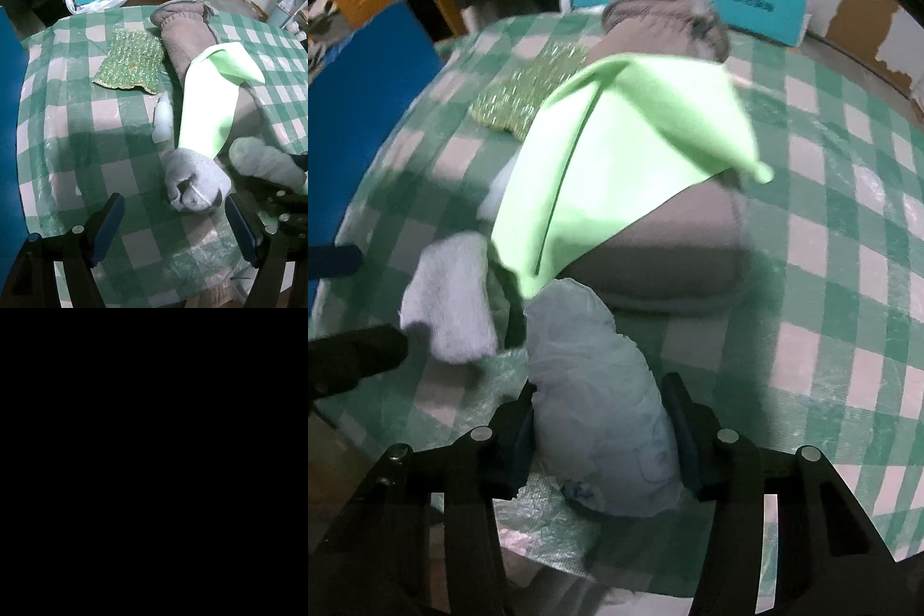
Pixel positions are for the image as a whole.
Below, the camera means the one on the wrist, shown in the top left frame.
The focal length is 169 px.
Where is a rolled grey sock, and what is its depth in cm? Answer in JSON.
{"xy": [195, 180], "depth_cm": 12.8}
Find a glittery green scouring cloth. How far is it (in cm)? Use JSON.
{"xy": [130, 61], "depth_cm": 17.5}
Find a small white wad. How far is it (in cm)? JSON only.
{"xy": [163, 118], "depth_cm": 17.2}
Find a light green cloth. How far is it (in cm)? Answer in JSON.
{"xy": [210, 102], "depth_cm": 16.4}
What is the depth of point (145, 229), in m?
0.145
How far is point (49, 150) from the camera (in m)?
0.130
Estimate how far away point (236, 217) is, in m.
0.089
